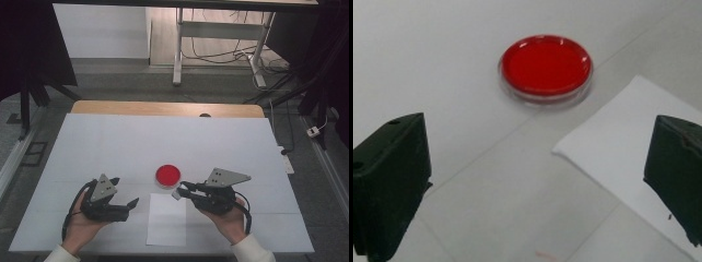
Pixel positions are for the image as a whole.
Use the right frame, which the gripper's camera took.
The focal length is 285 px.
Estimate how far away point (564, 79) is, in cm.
22.9
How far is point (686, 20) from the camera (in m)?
0.289
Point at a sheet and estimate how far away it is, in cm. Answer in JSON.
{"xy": [621, 143], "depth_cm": 20.7}
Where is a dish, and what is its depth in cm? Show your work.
Location: (545, 64)
Edge pixels: (499, 70), (592, 70)
Span in pixels = 592 - 499 = 93 px
Actual span ≈ 7.6 cm
Depth = focal length × actual span / span in pixels = 285 × 7.6 / 93 = 23.3 cm
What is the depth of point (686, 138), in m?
0.070
